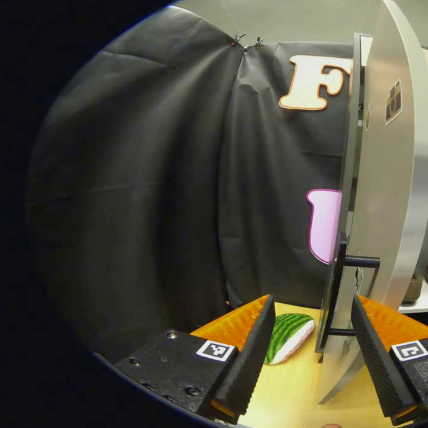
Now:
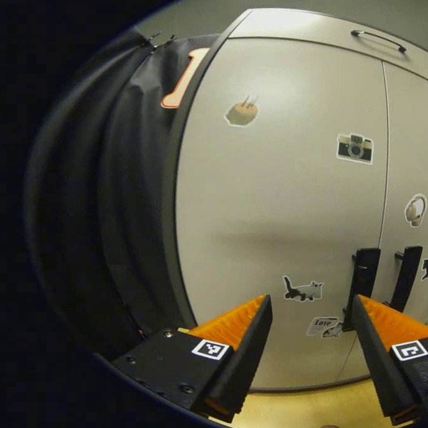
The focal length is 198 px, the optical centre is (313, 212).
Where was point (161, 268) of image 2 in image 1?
[274, 249]
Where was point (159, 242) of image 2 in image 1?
[278, 226]
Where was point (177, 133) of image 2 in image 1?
[364, 143]
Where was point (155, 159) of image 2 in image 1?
[281, 154]
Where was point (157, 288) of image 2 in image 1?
[263, 267]
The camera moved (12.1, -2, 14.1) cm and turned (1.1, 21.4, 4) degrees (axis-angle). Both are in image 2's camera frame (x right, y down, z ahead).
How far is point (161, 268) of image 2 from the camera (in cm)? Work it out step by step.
Match in image 1: (274, 249)
Lens distortion: too large to triangulate
Depth by eye ≈ 53.0 cm
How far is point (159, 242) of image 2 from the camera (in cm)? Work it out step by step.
Match in image 1: (278, 226)
Lens distortion: too large to triangulate
Depth by eye ≈ 51.4 cm
